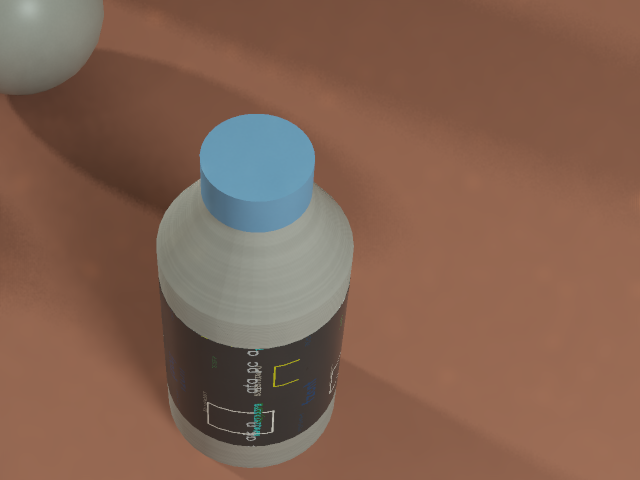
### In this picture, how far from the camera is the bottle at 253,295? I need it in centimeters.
34.0 centimetres

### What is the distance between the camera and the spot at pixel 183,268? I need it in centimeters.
34.5 centimetres

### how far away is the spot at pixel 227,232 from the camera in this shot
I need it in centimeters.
33.4 centimetres

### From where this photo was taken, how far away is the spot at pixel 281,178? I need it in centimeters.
32.6 centimetres

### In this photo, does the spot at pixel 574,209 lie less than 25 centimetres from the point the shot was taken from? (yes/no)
No

